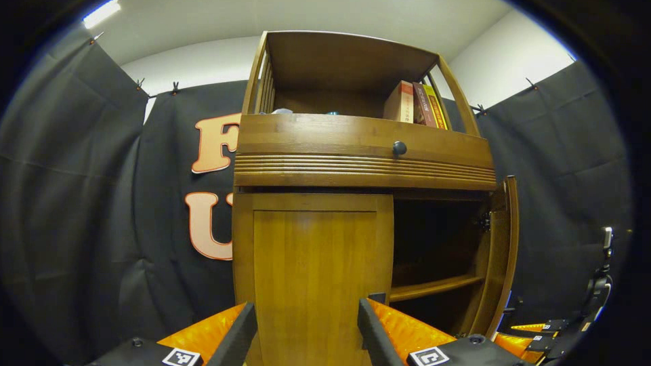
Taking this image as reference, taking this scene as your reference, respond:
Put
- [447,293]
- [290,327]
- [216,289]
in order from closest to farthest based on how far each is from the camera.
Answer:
[290,327], [447,293], [216,289]

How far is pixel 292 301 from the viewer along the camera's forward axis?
1.049ft

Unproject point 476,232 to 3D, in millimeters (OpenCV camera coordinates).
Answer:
(380, 125, 431)

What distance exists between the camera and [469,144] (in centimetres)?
41.9

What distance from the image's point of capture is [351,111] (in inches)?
34.68

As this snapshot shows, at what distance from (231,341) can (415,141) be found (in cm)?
43.9

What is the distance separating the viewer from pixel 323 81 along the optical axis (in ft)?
2.749

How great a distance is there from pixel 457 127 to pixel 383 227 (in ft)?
3.603

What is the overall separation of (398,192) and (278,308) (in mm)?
321

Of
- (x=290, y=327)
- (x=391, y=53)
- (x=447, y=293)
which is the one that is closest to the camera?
(x=290, y=327)

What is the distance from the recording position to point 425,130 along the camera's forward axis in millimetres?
414

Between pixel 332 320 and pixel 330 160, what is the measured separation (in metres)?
0.327

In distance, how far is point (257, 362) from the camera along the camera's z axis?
0.282m

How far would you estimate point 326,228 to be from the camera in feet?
1.161

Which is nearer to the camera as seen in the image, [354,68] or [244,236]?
[244,236]

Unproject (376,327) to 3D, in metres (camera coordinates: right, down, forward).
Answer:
(0.033, 0.094, 0.098)

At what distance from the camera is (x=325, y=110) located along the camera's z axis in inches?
34.37

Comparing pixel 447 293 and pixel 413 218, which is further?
pixel 413 218

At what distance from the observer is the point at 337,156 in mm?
372

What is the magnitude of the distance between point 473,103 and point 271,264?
175.7 cm

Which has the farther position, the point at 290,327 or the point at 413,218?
the point at 413,218

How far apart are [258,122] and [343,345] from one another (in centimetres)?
52.1

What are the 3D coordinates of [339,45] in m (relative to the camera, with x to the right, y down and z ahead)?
(0.062, -0.560, 0.629)
